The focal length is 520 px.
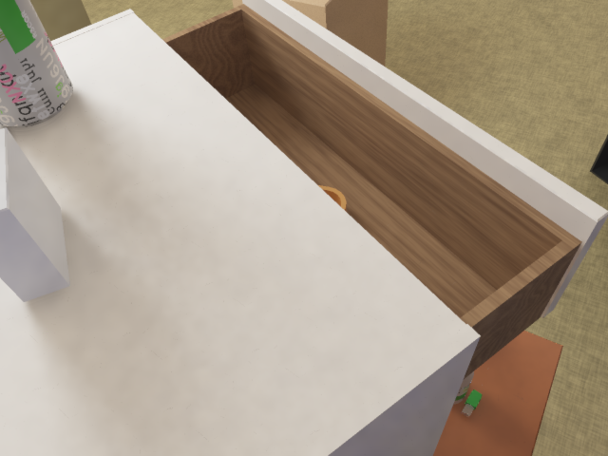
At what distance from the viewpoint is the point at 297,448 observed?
23.1 cm

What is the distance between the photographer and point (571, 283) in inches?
63.36

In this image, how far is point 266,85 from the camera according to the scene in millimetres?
587

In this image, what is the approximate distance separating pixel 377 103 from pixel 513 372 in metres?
0.54

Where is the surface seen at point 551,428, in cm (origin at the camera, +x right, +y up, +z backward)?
(63.4, -51.5, -135.1)

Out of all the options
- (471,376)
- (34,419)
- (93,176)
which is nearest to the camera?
(34,419)

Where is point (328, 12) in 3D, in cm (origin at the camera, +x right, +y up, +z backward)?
(7.1, 63.9, -154.5)

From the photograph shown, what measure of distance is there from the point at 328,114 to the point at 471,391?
1.577ft

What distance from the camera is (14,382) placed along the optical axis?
262mm

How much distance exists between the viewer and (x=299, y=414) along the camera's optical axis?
241mm

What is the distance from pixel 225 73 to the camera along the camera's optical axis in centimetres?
57.9

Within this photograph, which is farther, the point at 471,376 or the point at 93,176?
the point at 471,376

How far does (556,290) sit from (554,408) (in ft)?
3.94

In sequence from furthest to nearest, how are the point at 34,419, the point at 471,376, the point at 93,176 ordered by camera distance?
the point at 471,376 > the point at 93,176 > the point at 34,419

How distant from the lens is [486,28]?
2.50 meters

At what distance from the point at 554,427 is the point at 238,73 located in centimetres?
125.2

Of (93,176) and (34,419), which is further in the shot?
(93,176)

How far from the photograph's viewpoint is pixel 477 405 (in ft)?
2.44

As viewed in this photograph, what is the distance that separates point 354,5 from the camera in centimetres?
169.2

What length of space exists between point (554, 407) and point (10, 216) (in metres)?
1.47

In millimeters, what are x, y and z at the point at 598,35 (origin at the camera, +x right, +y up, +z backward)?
(1330, 872, -2392)

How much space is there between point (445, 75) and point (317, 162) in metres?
1.98
